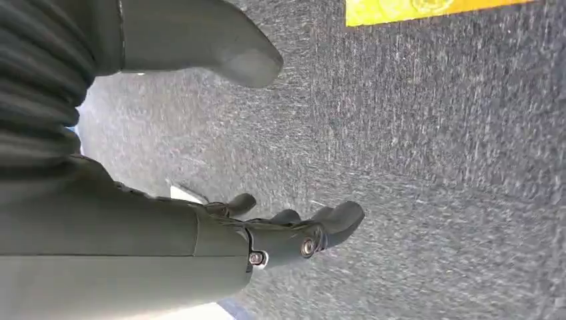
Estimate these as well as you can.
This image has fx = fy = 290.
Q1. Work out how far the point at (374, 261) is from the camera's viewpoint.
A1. around 27.0 in

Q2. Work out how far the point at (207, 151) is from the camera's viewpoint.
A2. around 41.7 in

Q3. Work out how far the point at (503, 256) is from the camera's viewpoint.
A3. around 19.9 in

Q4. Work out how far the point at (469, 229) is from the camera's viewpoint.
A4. around 20.9 in

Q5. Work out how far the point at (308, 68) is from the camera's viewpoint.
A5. around 26.9 in

